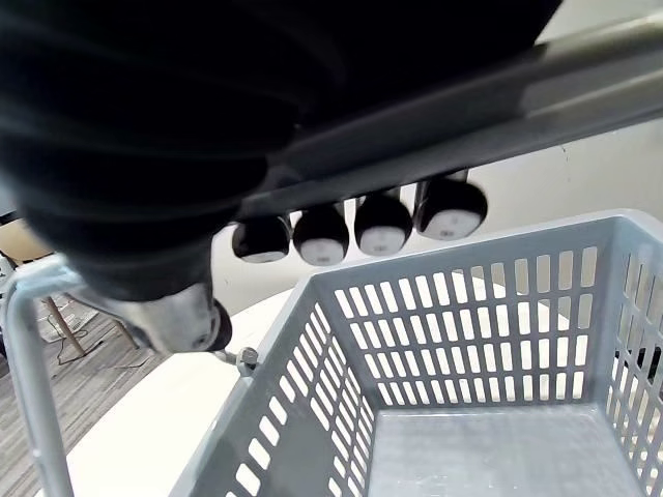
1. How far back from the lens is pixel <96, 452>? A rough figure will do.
51 cm
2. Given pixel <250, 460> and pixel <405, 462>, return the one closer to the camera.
pixel <250, 460>
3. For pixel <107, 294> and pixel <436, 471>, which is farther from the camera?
pixel <436, 471>
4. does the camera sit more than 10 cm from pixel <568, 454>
yep
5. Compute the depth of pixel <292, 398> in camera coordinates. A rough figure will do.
23 cm
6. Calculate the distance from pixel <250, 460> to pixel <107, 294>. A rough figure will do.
14 cm
